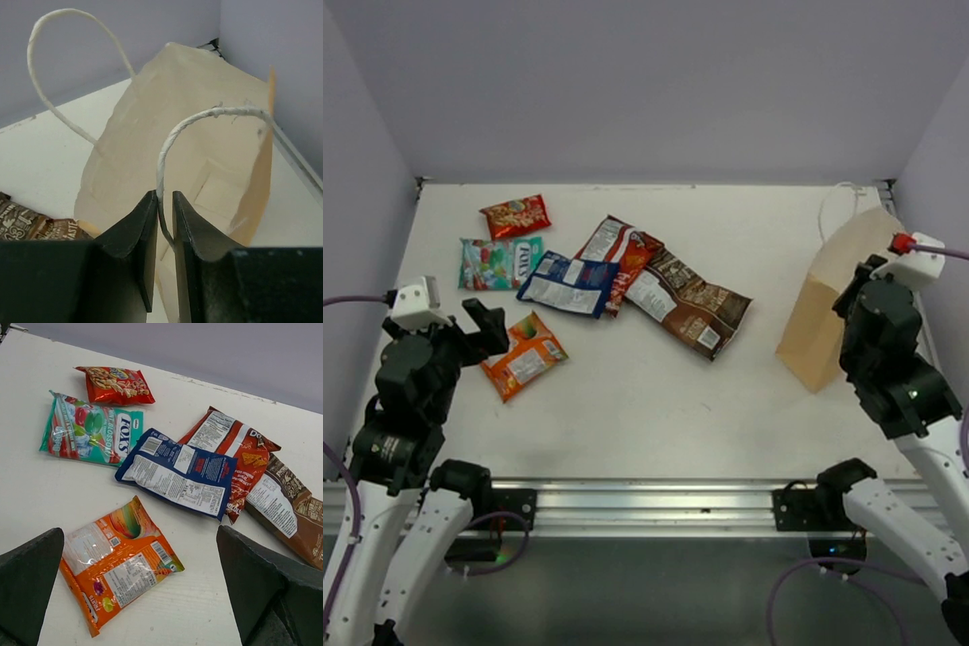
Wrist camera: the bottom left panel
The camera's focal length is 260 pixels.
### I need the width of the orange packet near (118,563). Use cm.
14.7 centimetres

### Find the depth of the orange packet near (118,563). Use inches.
13.9 inches

